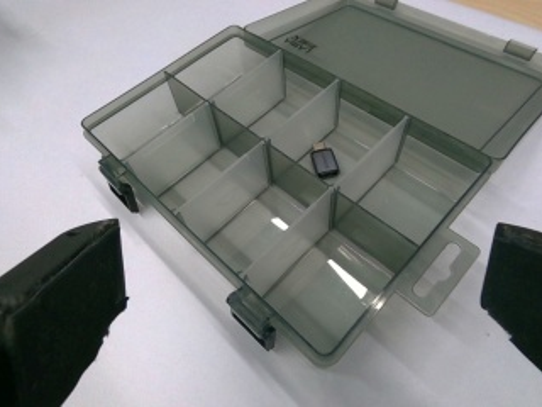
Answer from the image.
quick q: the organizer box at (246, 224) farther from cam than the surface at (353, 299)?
Yep.
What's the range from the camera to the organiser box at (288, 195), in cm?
22.7 cm.
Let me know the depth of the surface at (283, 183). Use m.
0.221 m.
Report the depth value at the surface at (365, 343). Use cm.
17.9 cm.
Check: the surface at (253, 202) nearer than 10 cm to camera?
Nope.
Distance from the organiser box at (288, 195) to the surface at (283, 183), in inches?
0.4 in.
